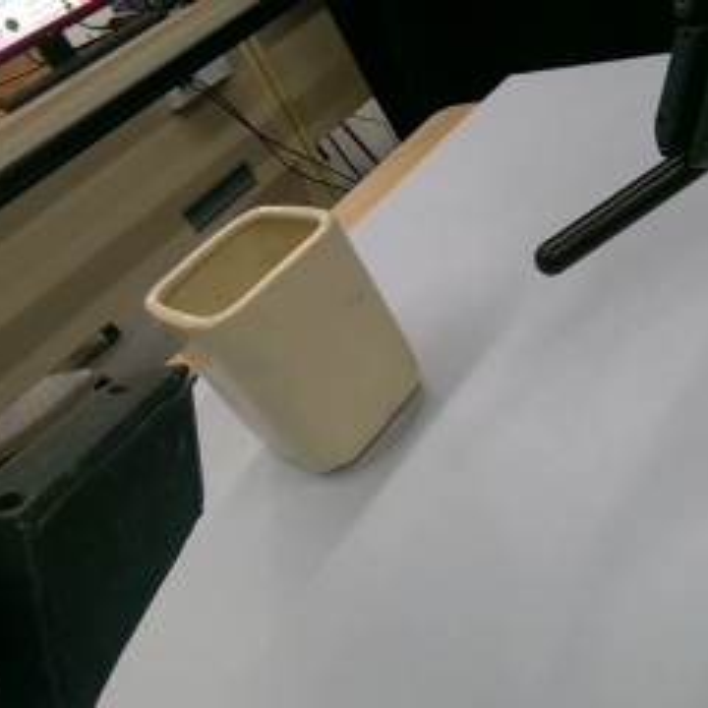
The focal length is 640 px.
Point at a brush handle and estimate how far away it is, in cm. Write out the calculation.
Position in the image: (620, 210)
Edges: (539, 266), (685, 166)
Span in pixels = sqrt((685 - 539)^2 + (266 - 166)^2) = 177 px
Actual span ≈ 5.9 cm
Depth = focal length * actual span / span in pixels = 640 * 5.9 / 177 = 21.3 cm
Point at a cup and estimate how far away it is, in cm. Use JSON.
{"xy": [290, 337], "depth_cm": 27.2}
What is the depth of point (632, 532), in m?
0.235
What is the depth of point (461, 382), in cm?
33.3
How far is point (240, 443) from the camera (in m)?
0.375
